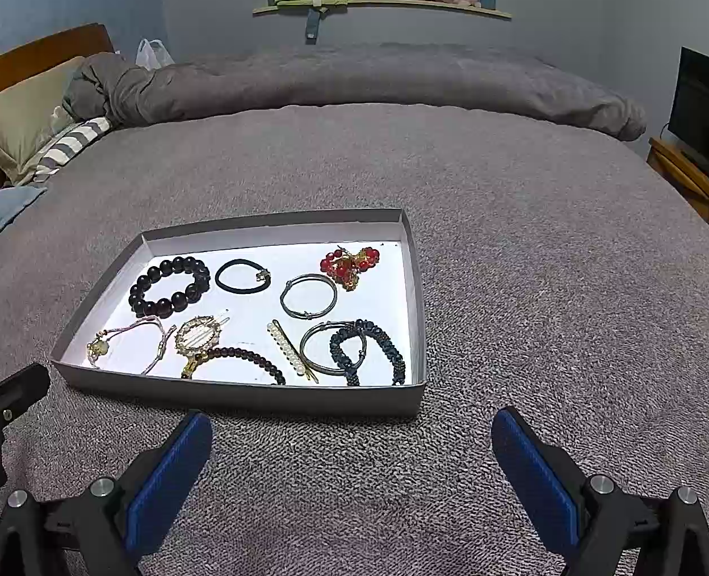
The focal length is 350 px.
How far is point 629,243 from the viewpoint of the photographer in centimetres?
32.6

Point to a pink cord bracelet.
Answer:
[129,343]

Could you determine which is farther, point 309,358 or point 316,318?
point 316,318

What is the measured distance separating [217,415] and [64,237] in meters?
0.480

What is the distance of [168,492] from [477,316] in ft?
0.777

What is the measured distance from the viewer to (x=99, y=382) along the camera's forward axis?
0.659ft

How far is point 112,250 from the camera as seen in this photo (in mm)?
374

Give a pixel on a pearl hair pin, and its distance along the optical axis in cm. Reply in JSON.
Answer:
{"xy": [292, 351], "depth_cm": 24.2}

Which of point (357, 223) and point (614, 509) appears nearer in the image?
point (614, 509)

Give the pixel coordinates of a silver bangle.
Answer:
(309, 295)

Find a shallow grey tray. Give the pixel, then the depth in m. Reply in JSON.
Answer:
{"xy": [239, 396], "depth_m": 0.190}

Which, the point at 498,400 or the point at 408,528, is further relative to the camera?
the point at 498,400

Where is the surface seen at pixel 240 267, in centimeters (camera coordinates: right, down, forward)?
(-10.9, -2.1, 32.3)

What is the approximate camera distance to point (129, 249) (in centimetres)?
32.3

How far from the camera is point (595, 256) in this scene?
1.011ft

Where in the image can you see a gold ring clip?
[198, 335]

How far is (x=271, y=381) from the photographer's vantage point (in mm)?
225

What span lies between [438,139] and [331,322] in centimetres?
44.5

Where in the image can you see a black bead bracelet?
(170,286)

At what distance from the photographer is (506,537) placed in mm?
148

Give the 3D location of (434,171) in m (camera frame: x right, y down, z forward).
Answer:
(0.111, -0.165, 0.462)

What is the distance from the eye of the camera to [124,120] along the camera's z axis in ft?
2.813

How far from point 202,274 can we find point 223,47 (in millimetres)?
2318
